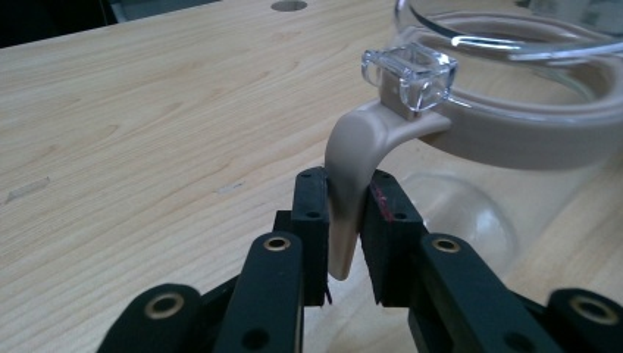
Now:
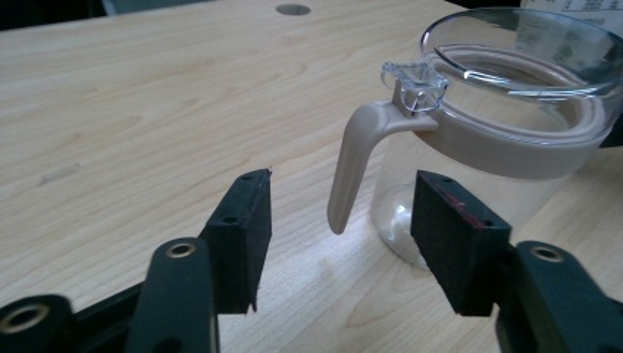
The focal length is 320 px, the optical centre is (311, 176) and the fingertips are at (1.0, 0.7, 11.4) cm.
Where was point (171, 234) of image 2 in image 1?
[135, 251]
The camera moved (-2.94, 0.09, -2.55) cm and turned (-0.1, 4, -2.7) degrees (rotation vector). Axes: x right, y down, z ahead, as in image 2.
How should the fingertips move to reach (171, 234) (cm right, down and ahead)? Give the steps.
In image 1: (135, 251)
Lens distortion: small
Corrected for the turn = (135, 251) rotated by (0.1, -4, 2.7) degrees = (101, 244)
Disparity in x = 101 − 171 = -70 px
Pixels from centre = 101 − 311 = -210 px
Depth = (focal length × move right − pixels from centre × move ahead) / disparity = (320 × (-2.94) − (-210) × (-2.55)) / (-70) = (-940.8 − 535.5) / (-70) = -1476.3 / (-70) = 21.1 cm
Right of the camera = (x − centre x) × depth / focal length = (171 − 311) × 21.1 / 320 = -9.2 cm
Down from the camera = (y − centre y) × depth / focal length = (234 − 176) × 21.1 / 320 = 3.8 cm
Offset = (right, down, depth) − fingertips = (-9.2, 3.8, 21.1) − (1.0, 0.7, 11.4) = (-10.2, 3.1, 9.7) cm
Between the fingers? no
